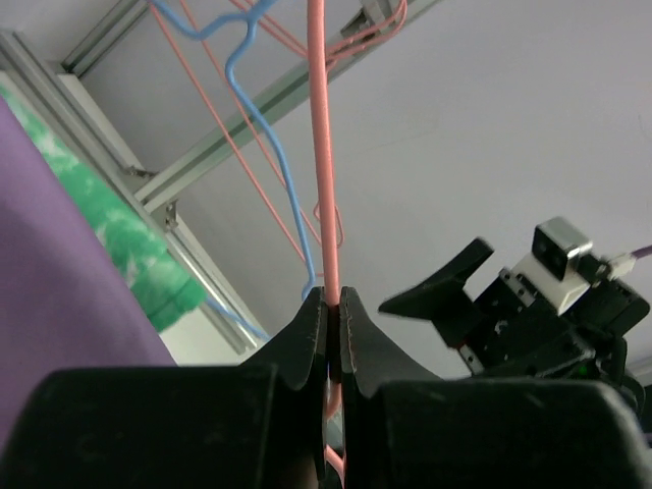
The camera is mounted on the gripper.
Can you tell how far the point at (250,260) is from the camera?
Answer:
31.6 in
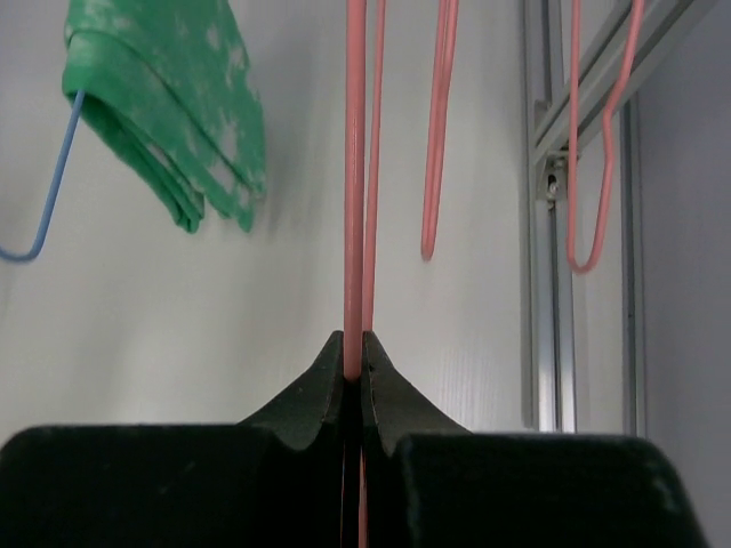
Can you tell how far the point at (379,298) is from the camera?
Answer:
20.1 in
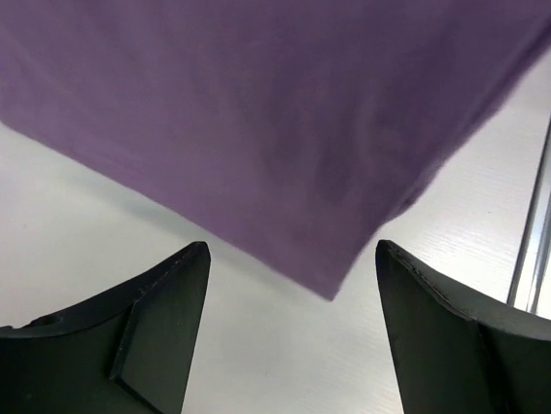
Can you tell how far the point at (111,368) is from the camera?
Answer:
2.9 in
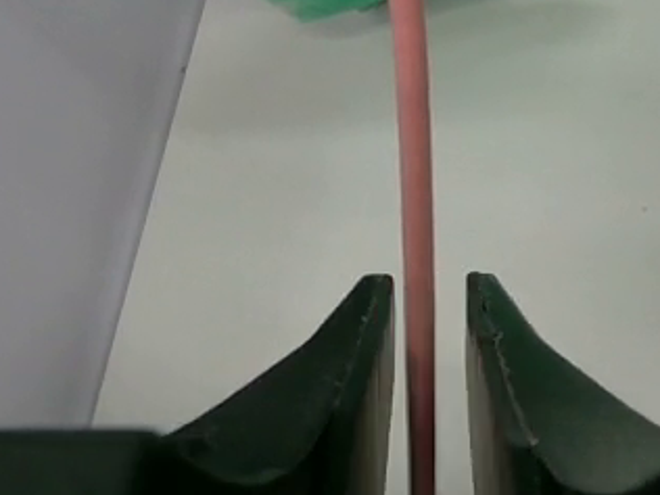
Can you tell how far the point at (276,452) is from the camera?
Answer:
3.0 in
